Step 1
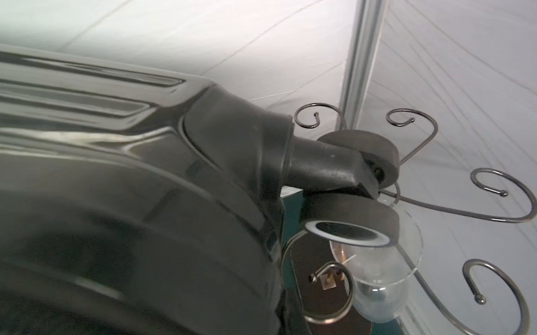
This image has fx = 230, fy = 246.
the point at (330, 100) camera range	452 millimetres
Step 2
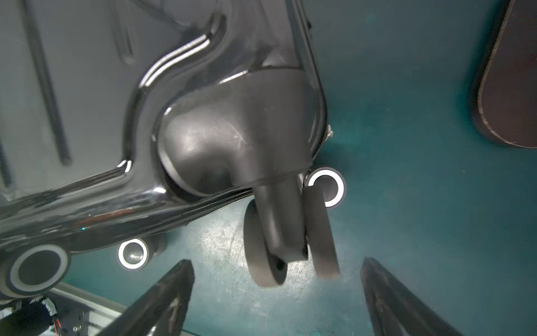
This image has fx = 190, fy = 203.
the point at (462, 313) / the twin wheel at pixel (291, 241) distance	356 millimetres
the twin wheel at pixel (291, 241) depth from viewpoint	97 millimetres
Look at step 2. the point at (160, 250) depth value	354 millimetres
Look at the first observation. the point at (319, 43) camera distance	376 millimetres
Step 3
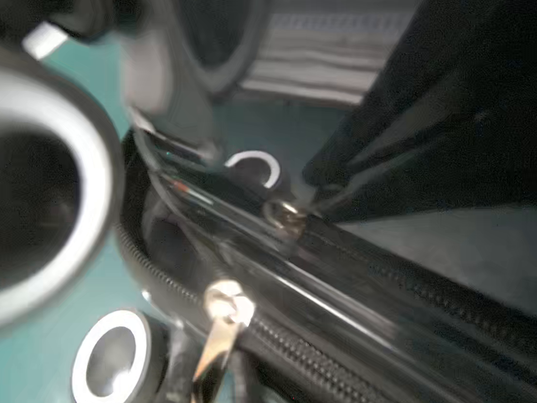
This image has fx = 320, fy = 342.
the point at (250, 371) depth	86 millimetres
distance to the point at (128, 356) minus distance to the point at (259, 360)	81 millimetres
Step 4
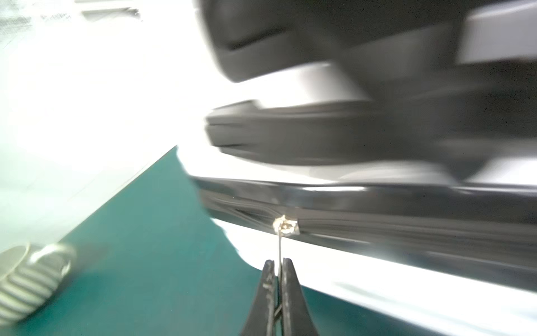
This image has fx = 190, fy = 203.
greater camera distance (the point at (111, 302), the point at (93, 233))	The point at (93, 233)
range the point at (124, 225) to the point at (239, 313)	346 millimetres
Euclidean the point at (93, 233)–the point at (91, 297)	180 millimetres
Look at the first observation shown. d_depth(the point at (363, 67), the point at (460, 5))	138 millimetres
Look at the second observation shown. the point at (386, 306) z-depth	73 millimetres
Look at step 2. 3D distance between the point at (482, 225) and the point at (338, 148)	217 millimetres
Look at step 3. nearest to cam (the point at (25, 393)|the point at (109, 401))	The point at (109, 401)
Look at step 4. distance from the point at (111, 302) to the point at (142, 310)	63 millimetres
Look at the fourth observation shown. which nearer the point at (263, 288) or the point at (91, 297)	The point at (263, 288)
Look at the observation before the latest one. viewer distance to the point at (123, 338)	178 millimetres
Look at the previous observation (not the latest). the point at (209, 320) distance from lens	99 millimetres
